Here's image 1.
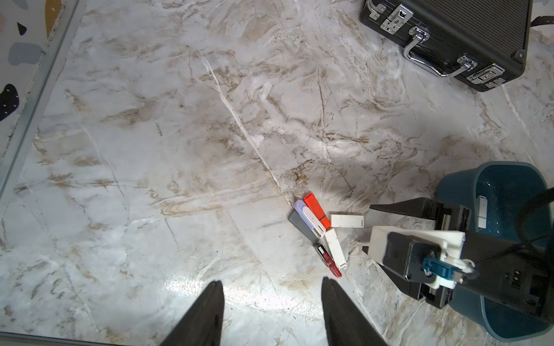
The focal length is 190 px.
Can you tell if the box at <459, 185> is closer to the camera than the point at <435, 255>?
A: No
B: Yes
A: No

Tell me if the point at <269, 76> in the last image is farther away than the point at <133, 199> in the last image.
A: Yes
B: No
A: Yes

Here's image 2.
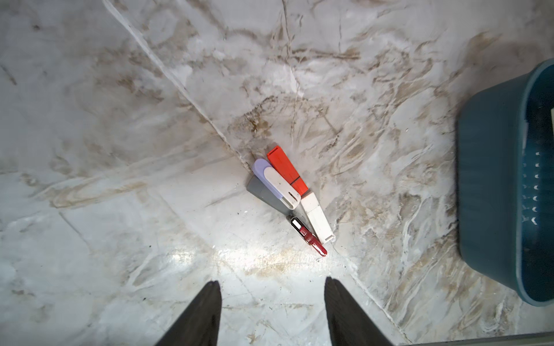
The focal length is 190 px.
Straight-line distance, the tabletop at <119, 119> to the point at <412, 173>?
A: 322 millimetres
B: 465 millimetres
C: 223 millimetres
A: 322 millimetres

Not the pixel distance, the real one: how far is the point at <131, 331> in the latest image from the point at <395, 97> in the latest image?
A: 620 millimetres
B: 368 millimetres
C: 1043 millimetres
B: 368 millimetres

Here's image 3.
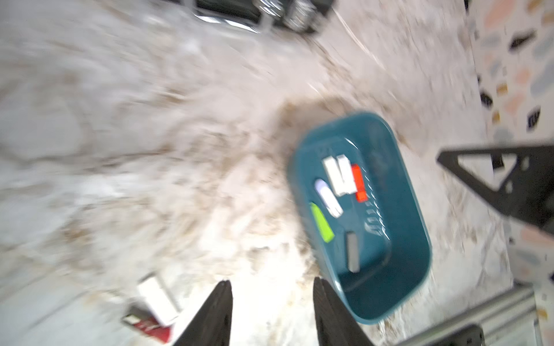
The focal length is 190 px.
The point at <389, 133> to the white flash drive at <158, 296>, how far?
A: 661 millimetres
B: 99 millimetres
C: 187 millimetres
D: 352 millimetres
D: 352 millimetres

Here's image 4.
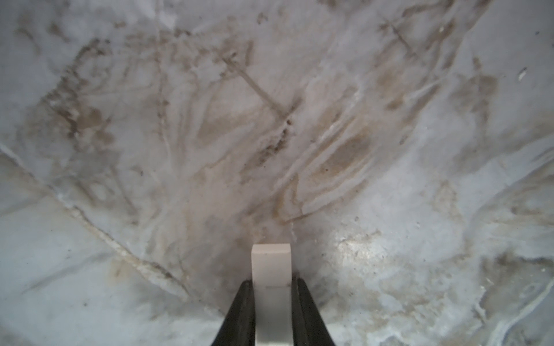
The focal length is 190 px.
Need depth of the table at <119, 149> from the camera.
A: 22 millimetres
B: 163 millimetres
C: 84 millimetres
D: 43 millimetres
C: 84 millimetres

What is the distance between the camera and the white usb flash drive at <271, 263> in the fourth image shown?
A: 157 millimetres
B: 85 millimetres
B: 85 millimetres

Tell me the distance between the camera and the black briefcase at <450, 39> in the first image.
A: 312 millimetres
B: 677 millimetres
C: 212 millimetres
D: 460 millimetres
A: 312 millimetres

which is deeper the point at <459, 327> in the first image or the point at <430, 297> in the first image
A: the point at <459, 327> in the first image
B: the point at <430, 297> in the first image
A: the point at <459, 327> in the first image

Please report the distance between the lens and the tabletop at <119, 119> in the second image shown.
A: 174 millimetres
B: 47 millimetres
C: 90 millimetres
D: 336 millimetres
A: 174 millimetres

